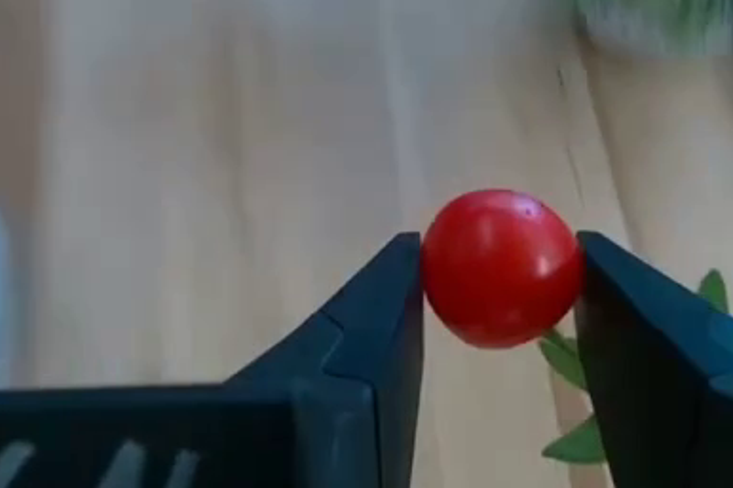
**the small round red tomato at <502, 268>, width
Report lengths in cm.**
approx. 2.5 cm

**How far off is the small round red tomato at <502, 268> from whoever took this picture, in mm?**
approx. 91 mm

